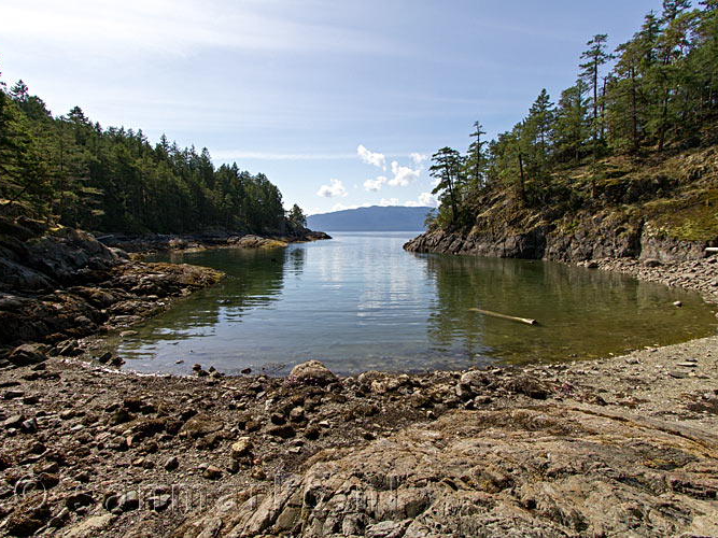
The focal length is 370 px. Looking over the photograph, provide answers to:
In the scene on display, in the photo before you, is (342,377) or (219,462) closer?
(219,462)

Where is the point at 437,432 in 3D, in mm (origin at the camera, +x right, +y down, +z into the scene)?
(1876, 3900, 8746)

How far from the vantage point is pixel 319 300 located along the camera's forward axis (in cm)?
3165

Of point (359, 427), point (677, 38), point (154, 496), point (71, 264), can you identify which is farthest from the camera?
point (677, 38)

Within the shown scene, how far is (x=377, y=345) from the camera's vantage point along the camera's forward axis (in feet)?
61.3

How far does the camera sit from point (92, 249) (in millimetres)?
36808

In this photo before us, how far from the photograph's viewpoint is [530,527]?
4.44 m

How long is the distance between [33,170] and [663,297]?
58.5 metres

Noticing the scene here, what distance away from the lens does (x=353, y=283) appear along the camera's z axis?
1630 inches

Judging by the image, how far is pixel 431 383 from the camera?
13184 millimetres

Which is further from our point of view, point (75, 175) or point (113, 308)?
point (75, 175)

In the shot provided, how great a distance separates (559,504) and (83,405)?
1277 cm

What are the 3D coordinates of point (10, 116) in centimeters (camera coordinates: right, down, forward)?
(-3097, -1351, 3208)

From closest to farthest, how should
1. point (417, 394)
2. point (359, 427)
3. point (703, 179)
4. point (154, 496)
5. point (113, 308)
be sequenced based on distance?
point (154, 496), point (359, 427), point (417, 394), point (113, 308), point (703, 179)

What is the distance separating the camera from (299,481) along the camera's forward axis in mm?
5853

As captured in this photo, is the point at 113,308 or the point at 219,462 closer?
the point at 219,462

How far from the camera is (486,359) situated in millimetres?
16436

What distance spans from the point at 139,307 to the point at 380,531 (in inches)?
1066

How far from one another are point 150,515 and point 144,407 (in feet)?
16.7

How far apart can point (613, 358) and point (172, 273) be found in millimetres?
36575

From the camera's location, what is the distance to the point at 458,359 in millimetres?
16454

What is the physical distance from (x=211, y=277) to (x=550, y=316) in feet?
111

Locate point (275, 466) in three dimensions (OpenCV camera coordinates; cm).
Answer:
(-182, 429, 790)
